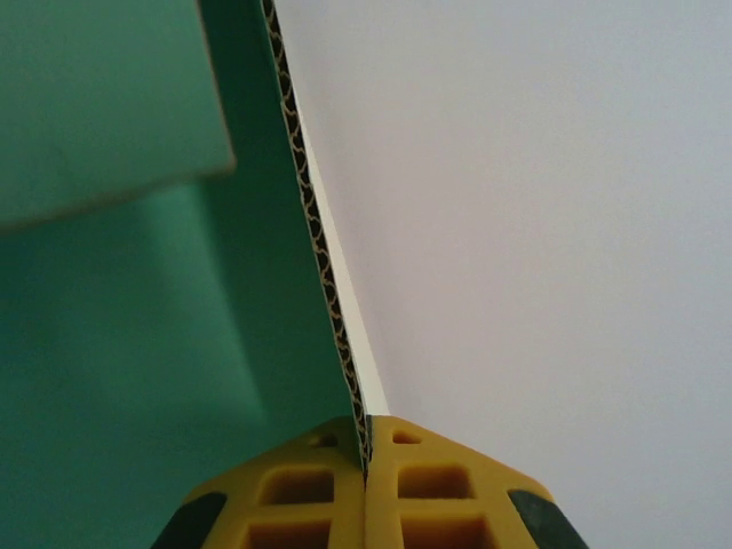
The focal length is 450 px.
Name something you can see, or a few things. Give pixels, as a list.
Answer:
- paper box (113, 343)

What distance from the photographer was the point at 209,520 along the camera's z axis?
58mm

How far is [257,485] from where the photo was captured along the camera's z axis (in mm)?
66

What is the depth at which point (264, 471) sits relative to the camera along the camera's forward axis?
0.070 metres

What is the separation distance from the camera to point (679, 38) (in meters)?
0.336

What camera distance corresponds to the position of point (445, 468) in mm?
72

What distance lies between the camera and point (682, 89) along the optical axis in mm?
344

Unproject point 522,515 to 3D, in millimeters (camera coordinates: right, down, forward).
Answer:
(20, 32, 58)

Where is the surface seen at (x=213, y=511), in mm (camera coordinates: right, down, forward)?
(-21, 32, 60)

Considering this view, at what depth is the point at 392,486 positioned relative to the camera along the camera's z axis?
65mm

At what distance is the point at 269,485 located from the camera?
69 mm
